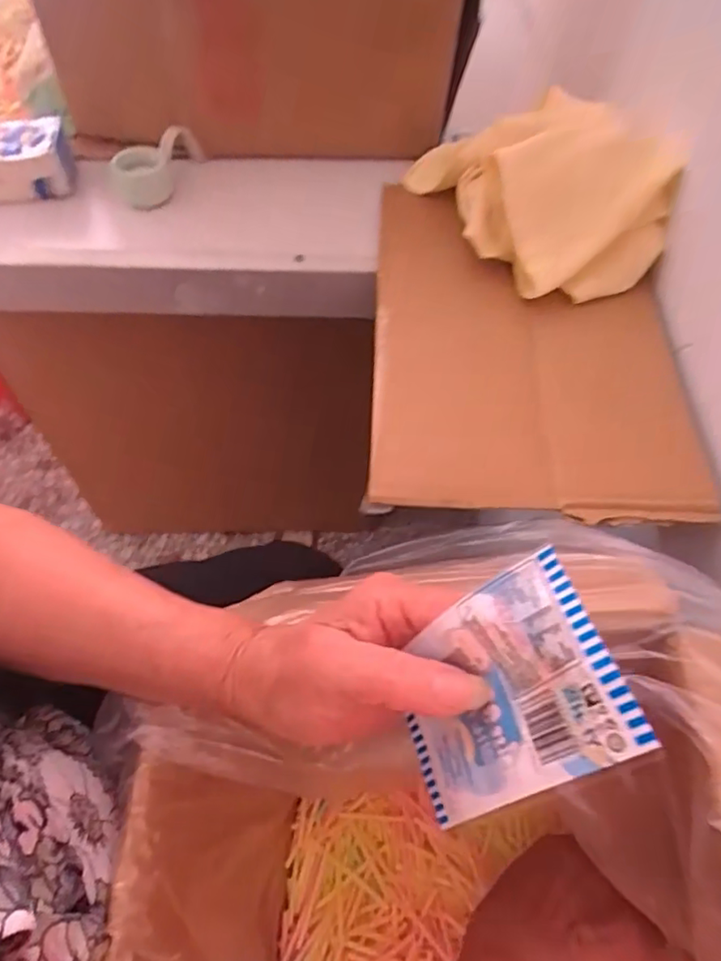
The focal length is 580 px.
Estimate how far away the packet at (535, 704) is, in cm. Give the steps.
Edge pixels: (416, 756), (609, 649)
True span ≈ 7.9 cm
Apparent span = √((609 − 416)² + (756 − 649)²) = 221 px
Depth = focal length × true span / apparent span = 580 × 7.9 / 221 = 20.7 cm
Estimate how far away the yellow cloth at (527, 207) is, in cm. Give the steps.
Edge pixels: (471, 135), (633, 286)
True span ≈ 19.5 cm
Apparent span = √((633 − 471)² + (286 − 135)²) = 221 px
Depth = focal length × true span / apparent span = 580 × 19.5 / 221 = 51.2 cm
